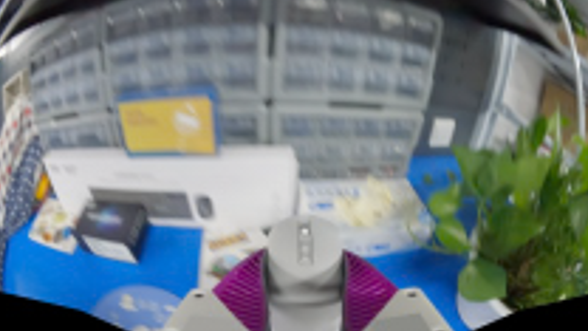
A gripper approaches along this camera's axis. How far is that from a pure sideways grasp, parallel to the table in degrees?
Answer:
33
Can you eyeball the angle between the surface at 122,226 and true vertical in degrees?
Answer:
88
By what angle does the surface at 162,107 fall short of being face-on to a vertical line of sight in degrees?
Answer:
87
